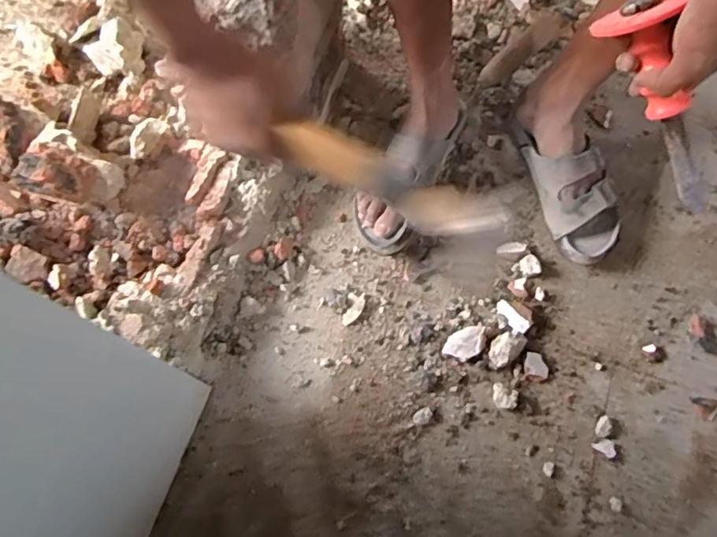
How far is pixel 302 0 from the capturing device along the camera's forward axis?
61.7 cm

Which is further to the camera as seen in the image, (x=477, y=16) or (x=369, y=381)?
(x=477, y=16)

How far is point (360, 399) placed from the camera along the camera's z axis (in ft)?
2.353

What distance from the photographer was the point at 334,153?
46.4 centimetres

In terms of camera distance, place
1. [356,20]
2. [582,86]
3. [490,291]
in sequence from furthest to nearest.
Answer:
1. [356,20]
2. [490,291]
3. [582,86]

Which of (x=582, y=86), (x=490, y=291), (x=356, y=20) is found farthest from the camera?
(x=356, y=20)

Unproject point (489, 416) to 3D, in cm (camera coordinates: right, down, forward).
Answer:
(16.9, 19.1, 71.4)

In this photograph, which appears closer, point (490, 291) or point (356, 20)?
point (490, 291)

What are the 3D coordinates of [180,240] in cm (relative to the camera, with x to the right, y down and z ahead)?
(-23.6, -3.7, 73.8)

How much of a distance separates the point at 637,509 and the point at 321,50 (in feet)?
2.325

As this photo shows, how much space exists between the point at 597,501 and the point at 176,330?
559 millimetres

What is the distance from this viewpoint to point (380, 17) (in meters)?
0.901

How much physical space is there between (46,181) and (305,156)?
394 mm

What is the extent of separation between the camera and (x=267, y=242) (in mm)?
758

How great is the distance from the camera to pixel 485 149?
2.743 ft

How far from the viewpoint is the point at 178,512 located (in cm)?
66.6

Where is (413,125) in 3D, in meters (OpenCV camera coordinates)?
(0.071, -0.186, 0.723)

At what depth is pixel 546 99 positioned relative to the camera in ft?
2.450

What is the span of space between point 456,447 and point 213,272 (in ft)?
1.252

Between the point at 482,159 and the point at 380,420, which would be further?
the point at 482,159

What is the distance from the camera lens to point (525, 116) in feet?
2.579

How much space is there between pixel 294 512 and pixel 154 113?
57.4 centimetres

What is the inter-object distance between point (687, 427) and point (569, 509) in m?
0.186
